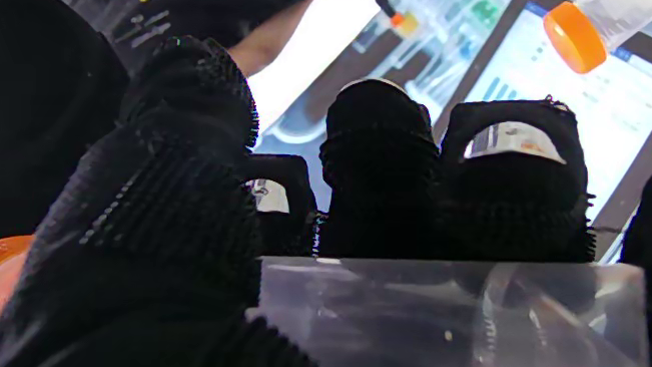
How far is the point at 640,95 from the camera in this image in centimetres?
68.8

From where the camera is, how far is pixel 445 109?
3.028 feet

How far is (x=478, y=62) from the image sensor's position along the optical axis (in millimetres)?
922

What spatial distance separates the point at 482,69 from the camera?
2.980ft

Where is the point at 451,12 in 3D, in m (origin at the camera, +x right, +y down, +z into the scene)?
(0.234, -0.318, 0.988)

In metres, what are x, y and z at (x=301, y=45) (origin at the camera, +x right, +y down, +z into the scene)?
(-0.051, -0.319, 1.263)

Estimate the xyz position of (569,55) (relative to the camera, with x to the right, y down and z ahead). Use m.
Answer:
(0.116, -0.061, 0.249)

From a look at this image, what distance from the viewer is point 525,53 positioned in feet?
2.807

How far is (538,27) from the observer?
2.825ft

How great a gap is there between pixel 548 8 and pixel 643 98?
25.5cm

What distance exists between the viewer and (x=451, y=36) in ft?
3.206

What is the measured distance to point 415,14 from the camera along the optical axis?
103.7 cm

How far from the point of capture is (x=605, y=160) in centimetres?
68.5
